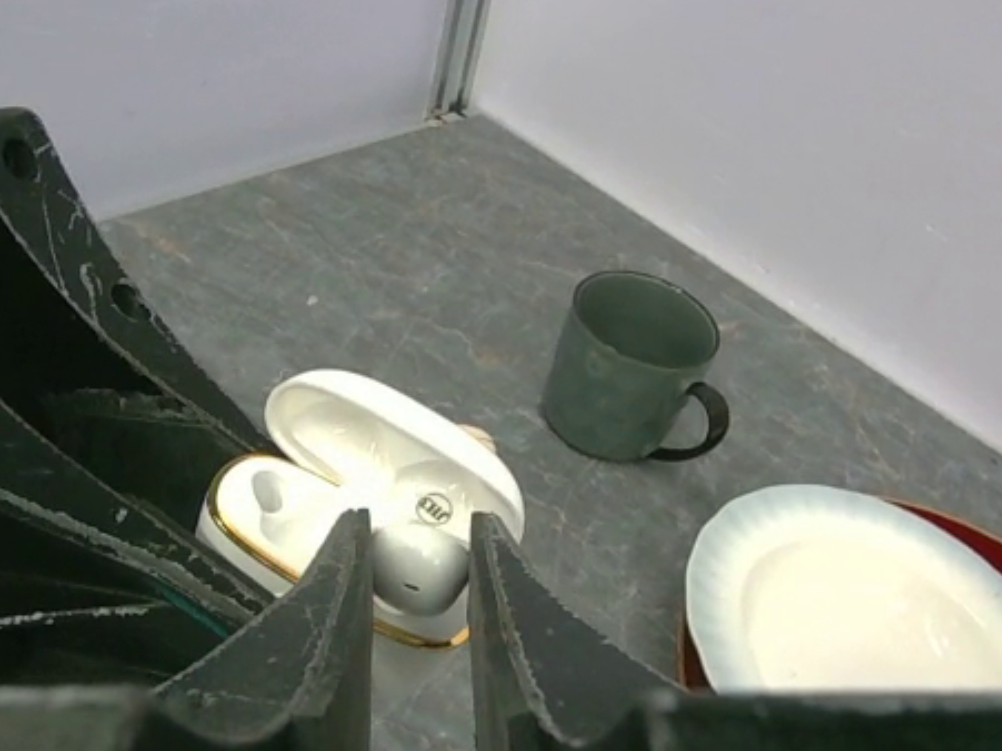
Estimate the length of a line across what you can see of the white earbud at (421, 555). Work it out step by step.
Physical size ≈ 1.5 cm
Endpoints: (421, 523), (421, 616)
Apparent size = 616 - 523 = 93 px
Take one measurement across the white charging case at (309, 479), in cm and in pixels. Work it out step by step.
Physical size ≈ 5.0 cm
Endpoints: (205, 504), (478, 440)
Apparent size = sqrt((478 - 205)^2 + (504 - 440)^2) = 280 px
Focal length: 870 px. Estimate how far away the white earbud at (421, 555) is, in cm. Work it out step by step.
Depth = focal length * physical size / apparent size = 870 * 1.5 / 93 = 14.0 cm
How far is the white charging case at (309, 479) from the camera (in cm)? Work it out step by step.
Depth = focal length * physical size / apparent size = 870 * 5.0 / 280 = 15.5 cm
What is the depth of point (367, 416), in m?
0.160
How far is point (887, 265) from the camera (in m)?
0.668
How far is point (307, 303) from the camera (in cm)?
60.5
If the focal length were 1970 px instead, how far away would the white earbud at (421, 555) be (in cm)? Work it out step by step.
Depth = focal length * physical size / apparent size = 1970 * 1.5 / 93 = 31.8 cm
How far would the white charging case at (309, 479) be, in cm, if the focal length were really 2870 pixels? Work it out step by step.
Depth = focal length * physical size / apparent size = 2870 * 5.0 / 280 = 51.2 cm
